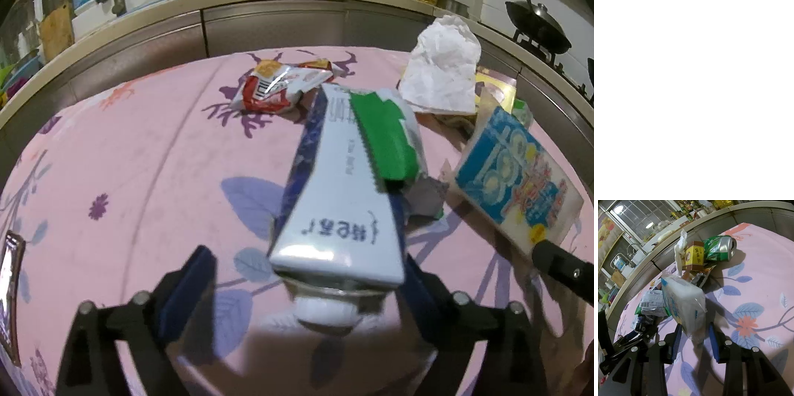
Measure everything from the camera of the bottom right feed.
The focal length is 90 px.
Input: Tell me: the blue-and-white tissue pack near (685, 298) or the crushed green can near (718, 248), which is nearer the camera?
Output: That's the blue-and-white tissue pack.
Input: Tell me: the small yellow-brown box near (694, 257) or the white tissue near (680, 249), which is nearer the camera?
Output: That's the small yellow-brown box.
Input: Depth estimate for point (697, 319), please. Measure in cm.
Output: Approximately 10.6 cm.
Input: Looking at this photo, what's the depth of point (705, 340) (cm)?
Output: Its depth is about 11.6 cm.
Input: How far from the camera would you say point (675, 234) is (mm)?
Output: It's 510 mm away.
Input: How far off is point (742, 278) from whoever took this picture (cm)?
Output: The camera is 13.8 cm from point (742, 278).
